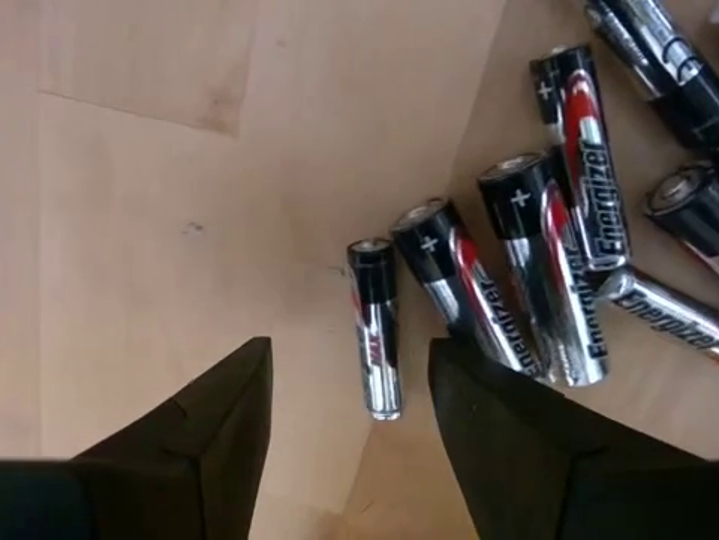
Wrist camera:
How far off is point [294, 87] from whoever took this picture? Give it in cm. A rough figure will do. Answer in JSON.
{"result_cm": 10}
Taking depth into account, what's the distance between point [351, 317] and point [566, 108]? Give it in cm. A rough figure will do. Answer in JSON.
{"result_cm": 6}
Estimate the distance between the camera and point [595, 354]. Give it in cm. A rough figure will do. Answer in JSON.
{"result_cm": 10}
In this picture, how far from the camera is point [432, 326]? Give it in cm. A rough figure will do. Answer in JSON.
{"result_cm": 11}
How far is point [349, 377] from where the picture was taken? Give it in cm. A rough figure will do. Answer in JSON.
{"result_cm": 12}
How far from the camera would you say point [351, 317] is? Give it in cm. A rough figure will do. Answer in JSON.
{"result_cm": 12}
So how far away from us is point [706, 140] in this picture? Give it in cm. A rough figure will do. Answer in JSON.
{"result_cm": 9}
